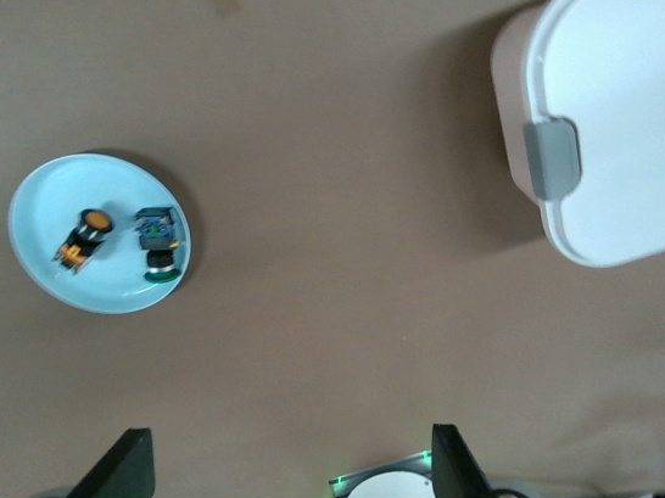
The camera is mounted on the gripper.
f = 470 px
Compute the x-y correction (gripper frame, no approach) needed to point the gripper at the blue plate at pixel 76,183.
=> It's 25.2 centimeters to the left and 11.0 centimeters up.
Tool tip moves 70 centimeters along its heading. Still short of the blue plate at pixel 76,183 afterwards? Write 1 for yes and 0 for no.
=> 0
